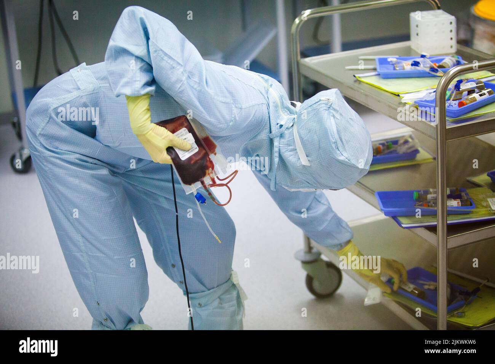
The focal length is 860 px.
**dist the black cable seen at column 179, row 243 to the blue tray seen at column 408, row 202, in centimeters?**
They're about 64.2 centimeters apart.

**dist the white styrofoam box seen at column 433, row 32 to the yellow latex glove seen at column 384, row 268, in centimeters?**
They're about 75.0 centimeters apart.

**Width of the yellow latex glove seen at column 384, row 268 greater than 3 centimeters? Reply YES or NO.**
YES

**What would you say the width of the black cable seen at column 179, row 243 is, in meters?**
Somewhere near 0.005 meters.

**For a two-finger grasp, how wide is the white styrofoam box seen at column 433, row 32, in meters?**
I'd say 0.148 meters.

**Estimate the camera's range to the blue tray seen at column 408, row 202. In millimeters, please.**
Maybe 2389 millimeters.

